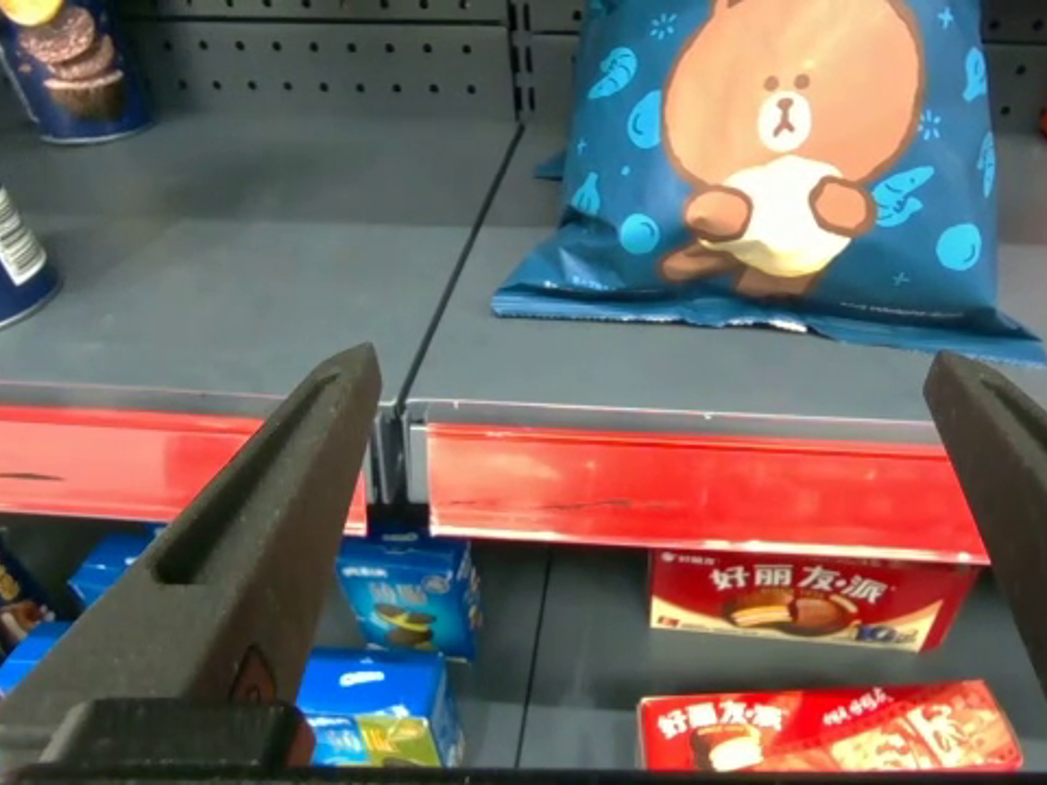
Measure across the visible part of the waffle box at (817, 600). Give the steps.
Real size ≈ 25.4 cm
Edge pixels: (651, 589), (958, 610)
Apparent size = sqrt((958 - 651)^2 + (610 - 589)^2) = 308 px
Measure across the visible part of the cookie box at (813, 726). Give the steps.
Real size ≈ 24.2 cm
Edge pixels: (640, 726), (1008, 726)
Apparent size = 1008 - 640 = 368 px
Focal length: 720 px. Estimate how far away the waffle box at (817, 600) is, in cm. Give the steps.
Distance = focal length * real size / apparent size = 720 * 25.4 / 308 = 59.4 cm
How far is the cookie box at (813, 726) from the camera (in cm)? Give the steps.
Distance = focal length * real size / apparent size = 720 * 24.2 / 368 = 47.3 cm
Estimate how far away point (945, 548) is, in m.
0.248
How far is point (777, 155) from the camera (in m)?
0.247
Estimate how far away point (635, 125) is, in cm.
26.1
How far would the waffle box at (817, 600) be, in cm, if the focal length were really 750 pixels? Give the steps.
Distance = focal length * real size / apparent size = 750 * 25.4 / 308 = 61.9 cm
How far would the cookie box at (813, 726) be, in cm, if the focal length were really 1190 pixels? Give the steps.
Distance = focal length * real size / apparent size = 1190 * 24.2 / 368 = 78.3 cm
